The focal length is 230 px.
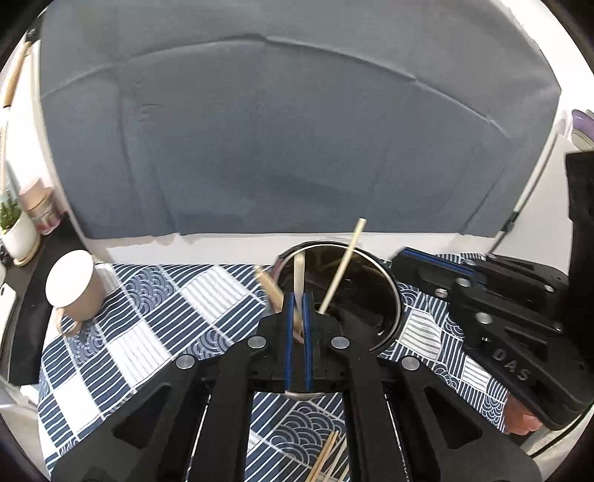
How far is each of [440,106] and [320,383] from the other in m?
0.395

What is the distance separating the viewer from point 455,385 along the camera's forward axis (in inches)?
9.45

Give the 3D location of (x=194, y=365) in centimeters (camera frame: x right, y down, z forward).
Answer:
(-3.3, 4.0, 6.1)

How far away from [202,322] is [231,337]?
45 millimetres

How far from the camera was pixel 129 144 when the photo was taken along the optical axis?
0.779ft

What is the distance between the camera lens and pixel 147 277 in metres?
0.302

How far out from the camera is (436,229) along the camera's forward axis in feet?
1.600

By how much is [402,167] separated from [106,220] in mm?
538

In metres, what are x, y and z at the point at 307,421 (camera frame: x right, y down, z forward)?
(0.013, 0.211, 0.206)

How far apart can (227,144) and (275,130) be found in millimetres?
67

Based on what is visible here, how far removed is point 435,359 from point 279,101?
434 mm

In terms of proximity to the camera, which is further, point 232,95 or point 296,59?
point 232,95

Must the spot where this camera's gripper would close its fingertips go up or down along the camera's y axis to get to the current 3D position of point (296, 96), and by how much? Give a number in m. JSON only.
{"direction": "up", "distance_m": 0.216}

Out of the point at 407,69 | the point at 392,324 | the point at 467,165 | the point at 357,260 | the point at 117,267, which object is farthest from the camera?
the point at 467,165

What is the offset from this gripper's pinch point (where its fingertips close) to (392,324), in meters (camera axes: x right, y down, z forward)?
(0.071, 0.026, 0.018)

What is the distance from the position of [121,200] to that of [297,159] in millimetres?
300

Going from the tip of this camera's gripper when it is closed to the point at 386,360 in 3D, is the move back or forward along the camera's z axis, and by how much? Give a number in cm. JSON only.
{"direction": "back", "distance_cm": 6.1}

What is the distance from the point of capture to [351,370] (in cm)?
6.2

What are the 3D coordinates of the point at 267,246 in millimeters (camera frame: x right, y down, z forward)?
(-52, 7, 416)

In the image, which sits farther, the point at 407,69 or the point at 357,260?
the point at 407,69

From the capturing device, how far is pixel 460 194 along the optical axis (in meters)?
0.410

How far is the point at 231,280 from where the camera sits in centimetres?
33.4

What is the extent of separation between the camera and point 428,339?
0.301 meters

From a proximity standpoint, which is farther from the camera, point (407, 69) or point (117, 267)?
point (117, 267)

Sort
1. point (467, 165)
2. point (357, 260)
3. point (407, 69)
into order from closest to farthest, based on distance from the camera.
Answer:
point (357, 260) → point (407, 69) → point (467, 165)

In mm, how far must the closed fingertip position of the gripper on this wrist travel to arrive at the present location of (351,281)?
89

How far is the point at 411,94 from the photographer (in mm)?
249
